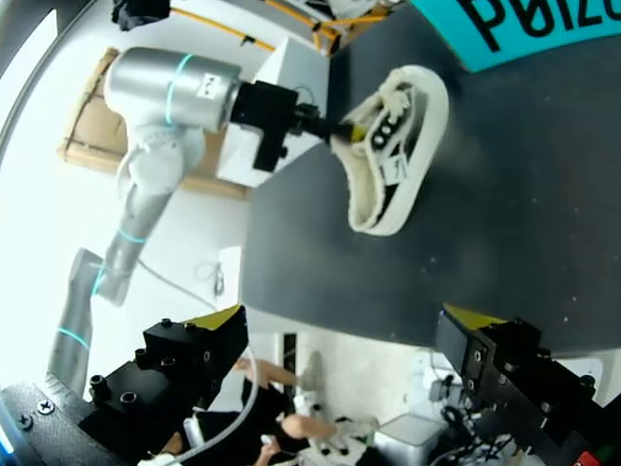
the surface at (208, 111) to the surface at (514, 73) straight line = 393 mm
the surface at (368, 193) camera distance = 336 mm
closest to lens, the surface at (231, 299) or the surface at (151, 196) = The surface at (151, 196)
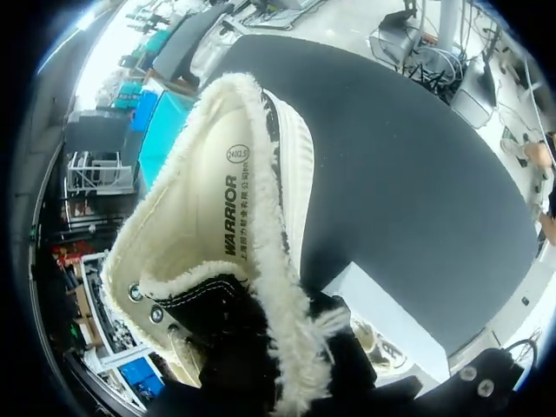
the surface at (393, 304) to the surface at (374, 185) straight line = 235 mm
the surface at (374, 185) camera distance = 311 mm
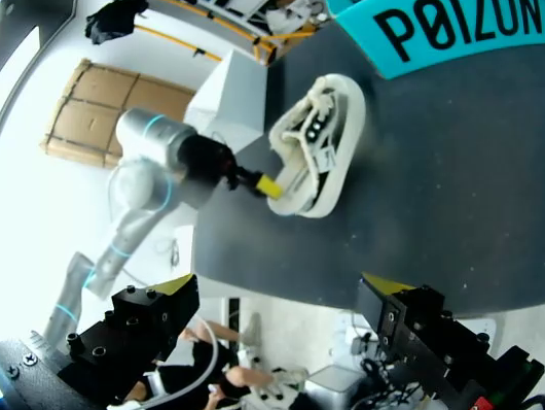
the surface at (256, 338) to the surface at (391, 349) straight line = 1759 mm
the surface at (180, 298) camera distance = 89 mm
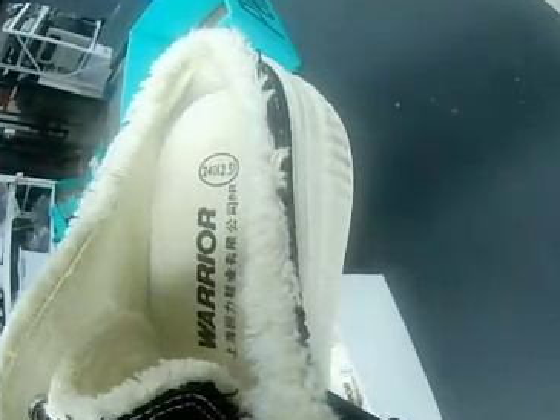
the surface at (361, 95) to the surface at (505, 216) straight line = 237 mm
the surface at (303, 62) camera distance = 485 mm
